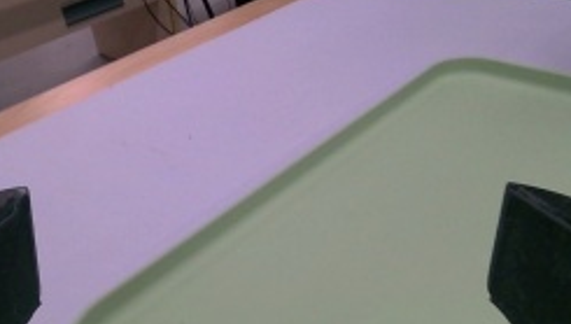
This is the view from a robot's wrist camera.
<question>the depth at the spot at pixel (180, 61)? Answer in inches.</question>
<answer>19.4 in</answer>
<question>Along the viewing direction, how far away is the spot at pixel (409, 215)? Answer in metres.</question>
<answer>0.293 m</answer>
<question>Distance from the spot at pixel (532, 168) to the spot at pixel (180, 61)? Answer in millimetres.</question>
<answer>317 mm</answer>
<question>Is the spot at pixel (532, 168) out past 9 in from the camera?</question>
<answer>yes</answer>
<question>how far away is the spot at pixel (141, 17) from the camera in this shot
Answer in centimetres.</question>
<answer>164.6 cm</answer>
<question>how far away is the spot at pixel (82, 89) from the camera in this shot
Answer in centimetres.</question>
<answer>49.6 cm</answer>
